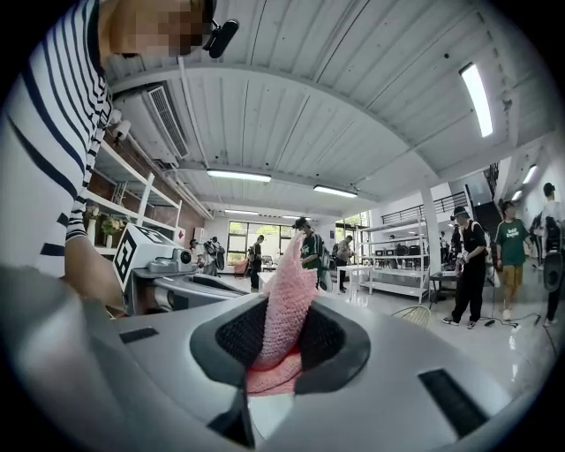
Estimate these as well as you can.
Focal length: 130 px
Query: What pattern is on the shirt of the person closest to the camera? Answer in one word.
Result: Stripes
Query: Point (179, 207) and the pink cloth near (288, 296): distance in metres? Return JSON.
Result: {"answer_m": 2.77}
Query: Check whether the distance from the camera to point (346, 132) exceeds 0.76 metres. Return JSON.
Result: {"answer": true}
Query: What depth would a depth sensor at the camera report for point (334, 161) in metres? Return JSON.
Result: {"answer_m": 2.28}
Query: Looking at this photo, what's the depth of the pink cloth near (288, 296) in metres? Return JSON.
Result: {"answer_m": 0.09}
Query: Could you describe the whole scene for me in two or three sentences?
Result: This is a fisheye view of a large, bright room with a white ceiling, long lights and white shelving. In the foreground, dark gripper jaws hold a pink cloth, and someone stands close by on the left. Several other people are standing around farther back, with windows behind some of them.
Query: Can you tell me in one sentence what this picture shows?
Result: A gripper holds a piece of pink textured fabric in a bright indoor workspace with several people around.
